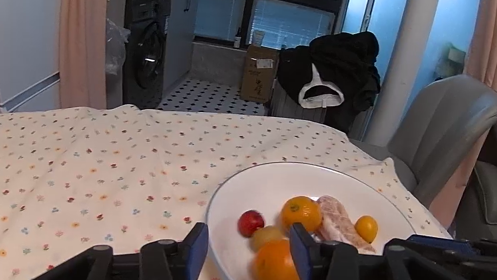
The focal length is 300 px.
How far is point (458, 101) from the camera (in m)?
0.883
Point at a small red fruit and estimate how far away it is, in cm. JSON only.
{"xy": [252, 220], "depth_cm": 26.2}
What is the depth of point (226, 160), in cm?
38.3
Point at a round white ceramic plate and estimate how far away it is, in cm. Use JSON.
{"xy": [263, 188], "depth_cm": 30.5}
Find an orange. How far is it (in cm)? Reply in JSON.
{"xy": [300, 210], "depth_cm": 26.5}
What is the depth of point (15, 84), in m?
0.721
